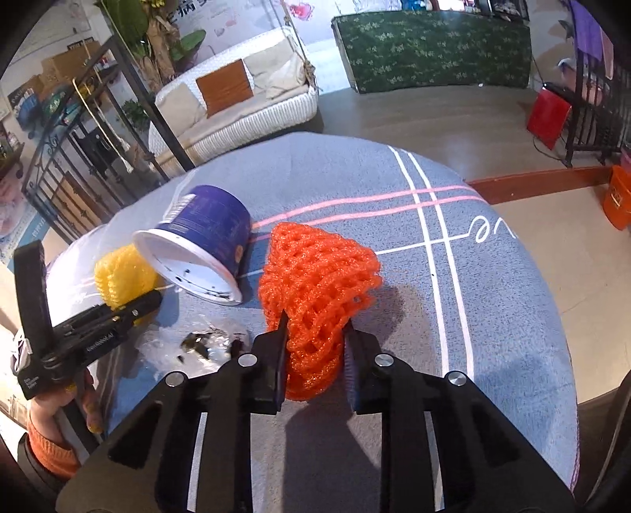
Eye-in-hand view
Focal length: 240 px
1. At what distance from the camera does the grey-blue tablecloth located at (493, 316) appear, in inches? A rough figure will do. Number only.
4
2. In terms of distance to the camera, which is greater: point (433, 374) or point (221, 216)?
point (221, 216)
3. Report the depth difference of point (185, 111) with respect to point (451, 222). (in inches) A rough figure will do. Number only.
47
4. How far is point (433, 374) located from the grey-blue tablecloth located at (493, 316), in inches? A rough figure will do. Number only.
2
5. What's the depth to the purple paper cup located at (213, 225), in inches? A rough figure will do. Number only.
6
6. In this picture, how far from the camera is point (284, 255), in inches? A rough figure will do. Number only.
5
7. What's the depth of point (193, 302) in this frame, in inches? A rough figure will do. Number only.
8
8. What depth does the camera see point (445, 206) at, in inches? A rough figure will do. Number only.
6
